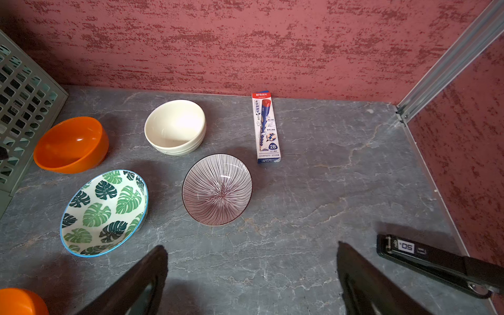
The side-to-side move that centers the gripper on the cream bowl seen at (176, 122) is one hundred sixty-two millimetres left.
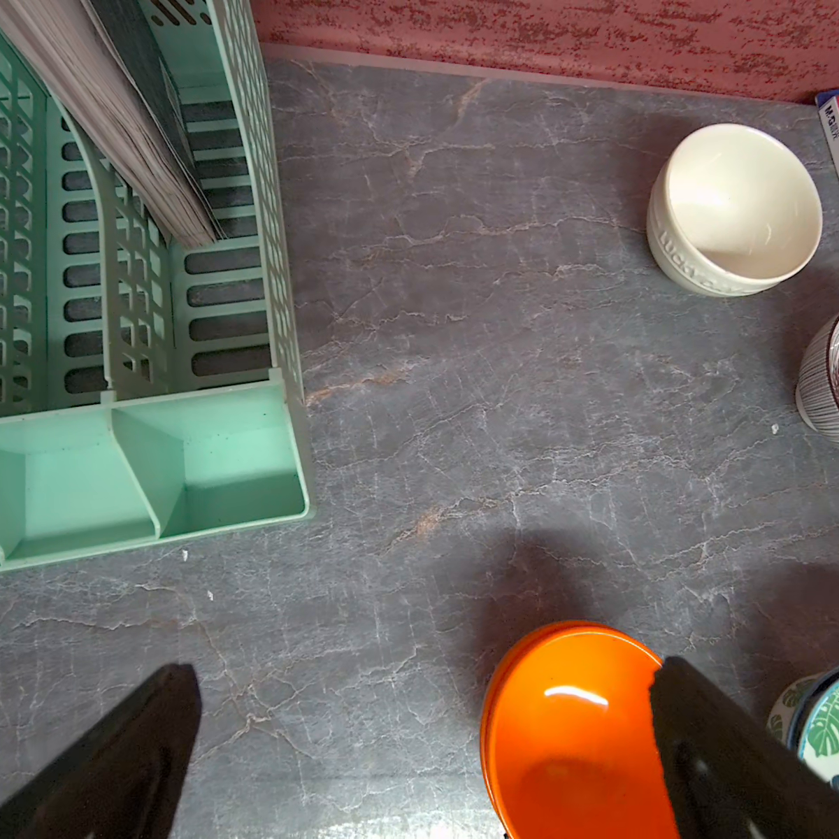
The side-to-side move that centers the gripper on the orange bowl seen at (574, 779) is eighty-eight millimetres right.
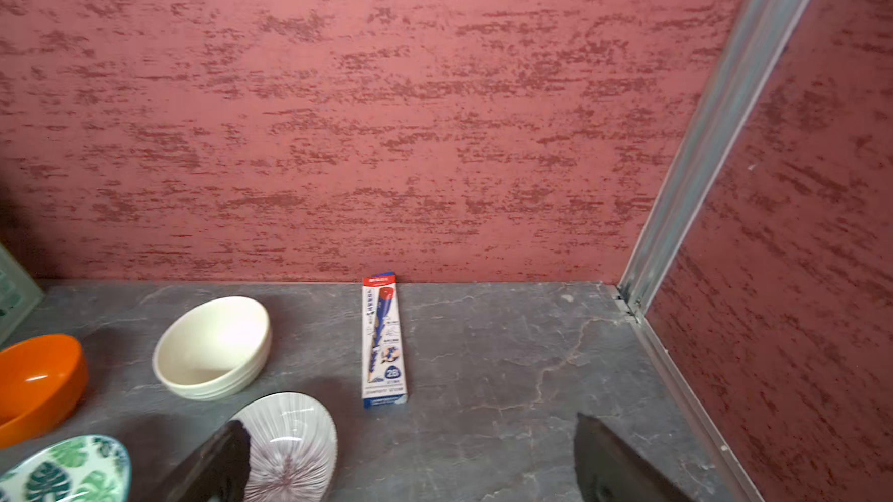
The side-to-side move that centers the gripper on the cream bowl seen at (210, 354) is two hundred thirty-four millimetres left.
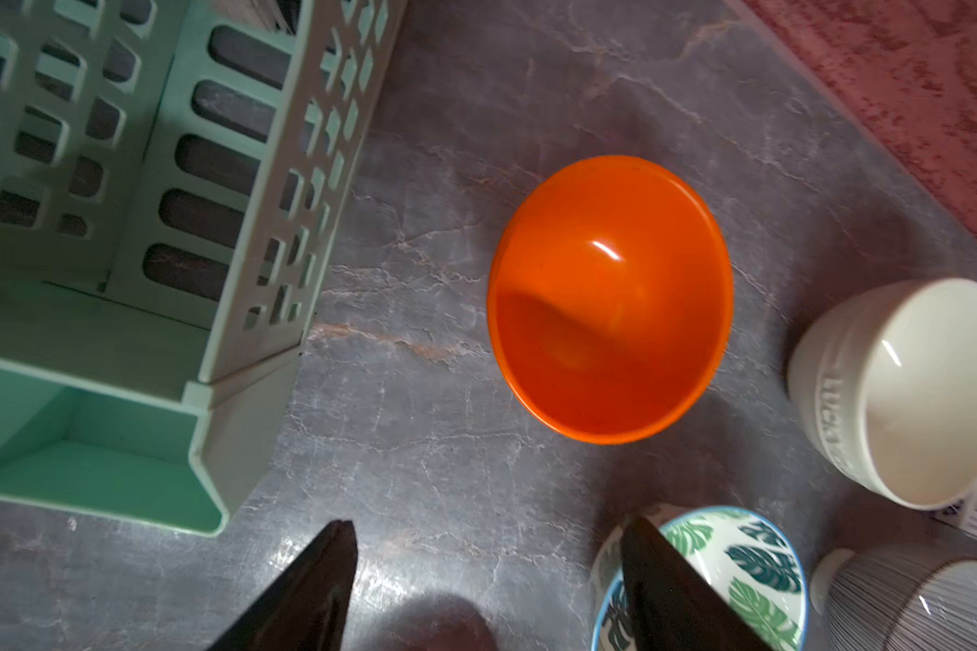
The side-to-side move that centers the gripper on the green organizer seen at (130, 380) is ninety-three millimetres left.
